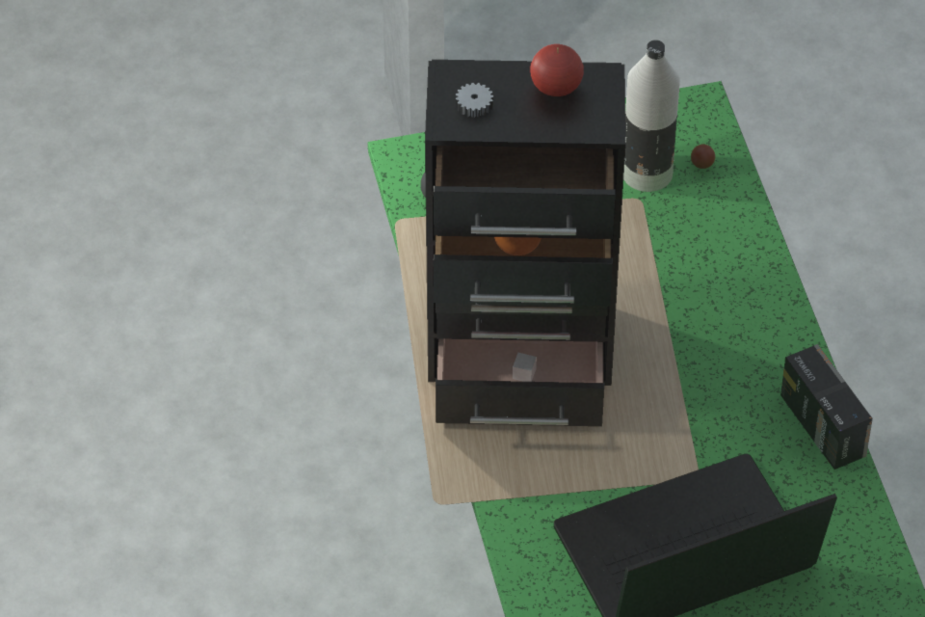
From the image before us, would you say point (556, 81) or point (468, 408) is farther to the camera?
point (468, 408)

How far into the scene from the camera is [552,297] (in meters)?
4.71

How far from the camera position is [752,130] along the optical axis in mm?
6767

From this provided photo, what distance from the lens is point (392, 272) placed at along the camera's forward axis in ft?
21.35

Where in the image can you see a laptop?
[684, 523]

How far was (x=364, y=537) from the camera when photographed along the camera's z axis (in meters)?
6.08

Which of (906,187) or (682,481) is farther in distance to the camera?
(906,187)

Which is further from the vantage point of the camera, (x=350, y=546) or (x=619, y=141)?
(x=350, y=546)

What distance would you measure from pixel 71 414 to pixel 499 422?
1.52m

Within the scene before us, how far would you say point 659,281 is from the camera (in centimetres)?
527.1

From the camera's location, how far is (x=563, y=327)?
4972 mm

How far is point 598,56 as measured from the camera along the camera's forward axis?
22.670ft

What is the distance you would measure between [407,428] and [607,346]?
1.26 m

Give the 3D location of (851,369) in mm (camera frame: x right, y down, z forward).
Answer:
(788, 124, 6342)

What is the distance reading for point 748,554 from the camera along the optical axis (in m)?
4.75

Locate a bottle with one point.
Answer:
[650,120]

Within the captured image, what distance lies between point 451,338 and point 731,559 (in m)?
0.61

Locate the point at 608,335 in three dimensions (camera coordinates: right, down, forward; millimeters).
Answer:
(234, 43, 5026)

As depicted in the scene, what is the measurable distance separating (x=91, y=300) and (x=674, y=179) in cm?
155.3
